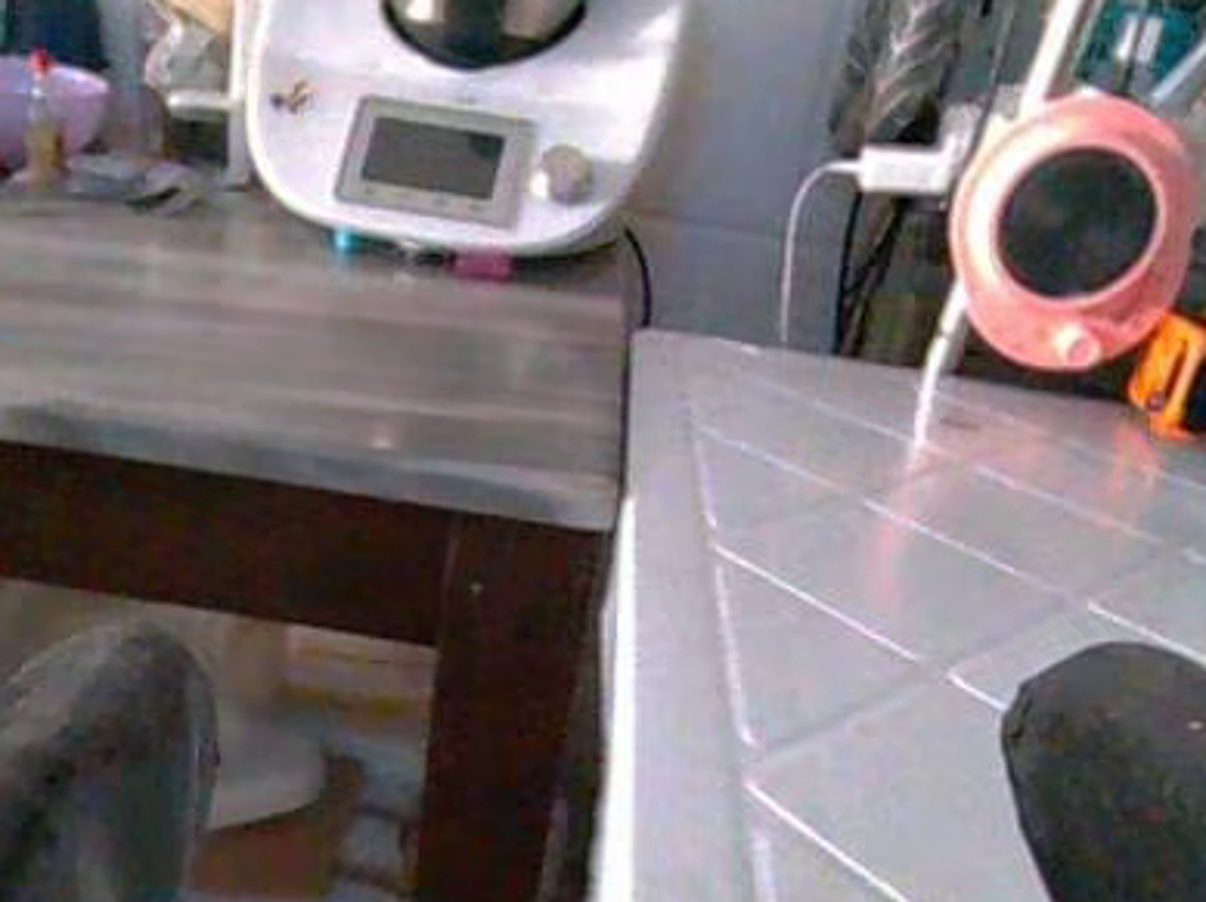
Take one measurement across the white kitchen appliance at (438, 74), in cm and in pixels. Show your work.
Real size ≈ 27.3 cm
Edge pixels: (252, 74), (671, 74)
Size in the image = 671 − 252 = 419 px
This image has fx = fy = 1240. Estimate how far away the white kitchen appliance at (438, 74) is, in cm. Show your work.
Distance from the camera = focal length × real size ÷ size in the image = 1240 × 27.3 ÷ 419 = 80.8 cm
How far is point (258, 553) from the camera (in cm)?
48.7
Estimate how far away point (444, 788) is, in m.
0.523
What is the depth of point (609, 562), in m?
0.461
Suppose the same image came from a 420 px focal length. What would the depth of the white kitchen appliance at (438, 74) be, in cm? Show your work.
Distance from the camera = focal length × real size ÷ size in the image = 420 × 27.3 ÷ 419 = 27.4 cm
